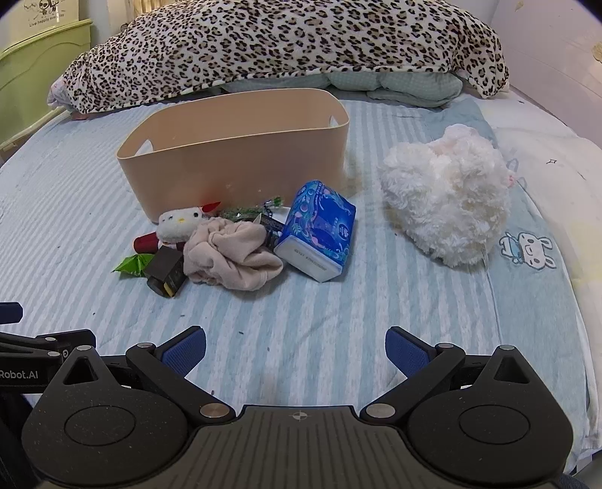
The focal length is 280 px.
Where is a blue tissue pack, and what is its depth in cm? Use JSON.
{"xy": [320, 229], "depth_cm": 27.9}
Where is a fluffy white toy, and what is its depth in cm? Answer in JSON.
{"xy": [448, 196], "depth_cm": 25.8}
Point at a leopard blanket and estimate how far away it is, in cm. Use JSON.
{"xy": [282, 45], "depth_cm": 54.2}
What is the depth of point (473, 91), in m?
0.576
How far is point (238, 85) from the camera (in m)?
0.660
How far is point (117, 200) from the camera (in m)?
0.387
